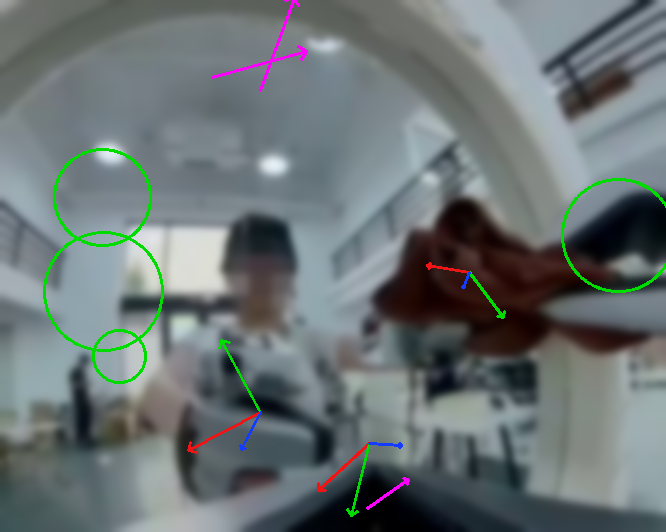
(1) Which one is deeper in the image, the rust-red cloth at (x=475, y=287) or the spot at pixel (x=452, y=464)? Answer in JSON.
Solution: {"answer": "spot at pixel (x=452, y=464)"}
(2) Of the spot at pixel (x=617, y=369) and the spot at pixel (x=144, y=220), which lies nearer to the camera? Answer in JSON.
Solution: {"answer": "spot at pixel (x=617, y=369)"}
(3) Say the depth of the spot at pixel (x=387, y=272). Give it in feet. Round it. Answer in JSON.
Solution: {"answer_ft": 16}
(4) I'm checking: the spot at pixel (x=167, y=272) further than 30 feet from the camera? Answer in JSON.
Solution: {"answer": false}
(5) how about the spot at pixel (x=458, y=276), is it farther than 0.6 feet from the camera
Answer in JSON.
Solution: {"answer": false}
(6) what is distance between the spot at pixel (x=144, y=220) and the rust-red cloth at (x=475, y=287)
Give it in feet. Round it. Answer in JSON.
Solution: {"answer_ft": 24}
